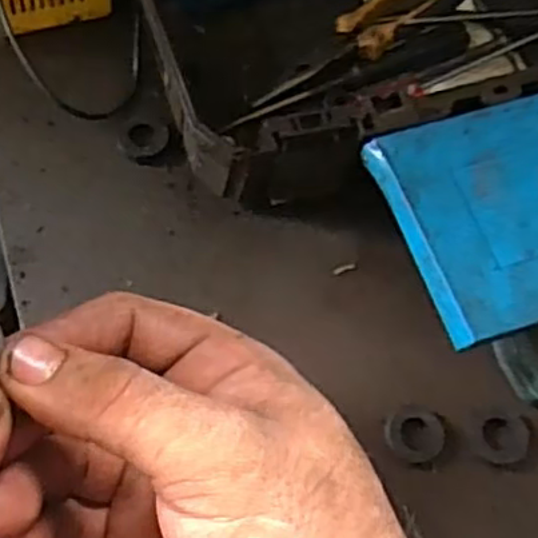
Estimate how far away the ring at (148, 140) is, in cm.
62.0
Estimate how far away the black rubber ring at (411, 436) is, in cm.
53.9
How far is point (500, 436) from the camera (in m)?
0.536
